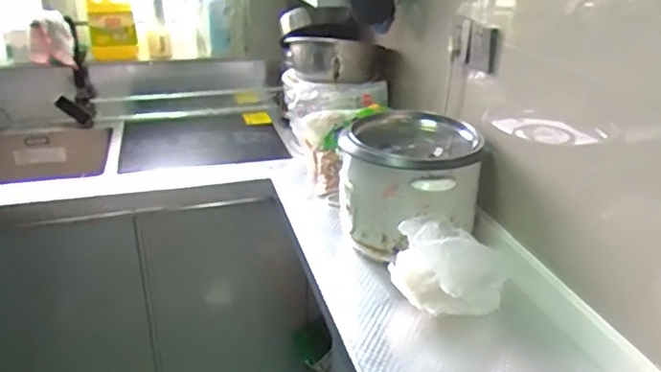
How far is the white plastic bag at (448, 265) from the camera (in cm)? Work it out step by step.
Edges: (387, 267), (504, 267)
Real size ≈ 19.2 cm
Apparent size = 504 − 387 = 117 px
Focal length ≈ 590 px
Depth = focal length × real size / apparent size = 590 × 19.2 / 117 = 96.8 cm
